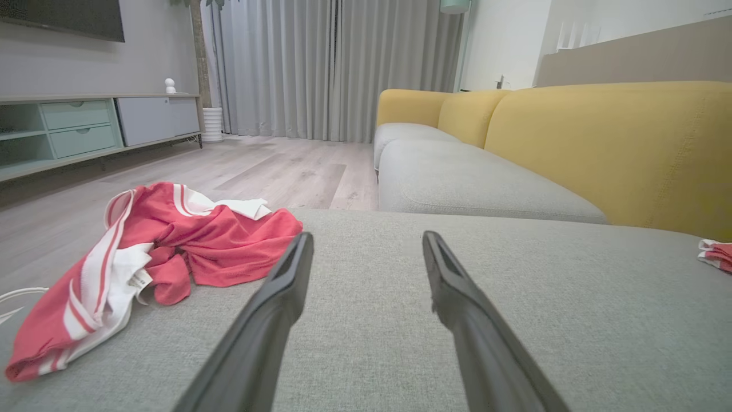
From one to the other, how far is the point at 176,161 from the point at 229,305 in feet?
8.07

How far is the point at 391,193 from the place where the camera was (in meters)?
0.85

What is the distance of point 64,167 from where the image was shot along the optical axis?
6.032 ft

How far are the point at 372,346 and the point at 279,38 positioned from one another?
3.98 metres

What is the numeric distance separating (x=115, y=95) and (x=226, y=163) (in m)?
0.79

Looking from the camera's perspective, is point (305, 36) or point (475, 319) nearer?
point (475, 319)

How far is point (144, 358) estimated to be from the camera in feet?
0.67

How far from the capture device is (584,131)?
87.5 centimetres

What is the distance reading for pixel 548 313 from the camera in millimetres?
263

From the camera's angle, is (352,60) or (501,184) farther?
(352,60)

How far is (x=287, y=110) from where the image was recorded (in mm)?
3613

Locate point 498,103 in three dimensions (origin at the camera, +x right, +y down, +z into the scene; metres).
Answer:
(0.749, -0.647, 1.561)

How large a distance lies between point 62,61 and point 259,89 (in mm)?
2053

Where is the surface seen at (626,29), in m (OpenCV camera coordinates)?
(1.330, -0.967, 1.341)

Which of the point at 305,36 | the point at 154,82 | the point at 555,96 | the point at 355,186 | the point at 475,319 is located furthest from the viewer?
the point at 305,36

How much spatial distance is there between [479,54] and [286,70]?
224.8 centimetres

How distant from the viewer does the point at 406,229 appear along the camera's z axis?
1.375ft

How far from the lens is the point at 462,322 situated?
7.1 cm

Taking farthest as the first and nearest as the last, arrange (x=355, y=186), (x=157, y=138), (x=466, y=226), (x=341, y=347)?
(x=157, y=138) → (x=355, y=186) → (x=466, y=226) → (x=341, y=347)

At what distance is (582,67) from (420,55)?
241.3 cm

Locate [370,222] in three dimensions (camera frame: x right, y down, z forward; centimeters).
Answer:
(0.7, 0.7, 44.0)

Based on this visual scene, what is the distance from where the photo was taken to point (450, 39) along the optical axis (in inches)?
129.00

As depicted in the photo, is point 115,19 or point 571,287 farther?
point 115,19
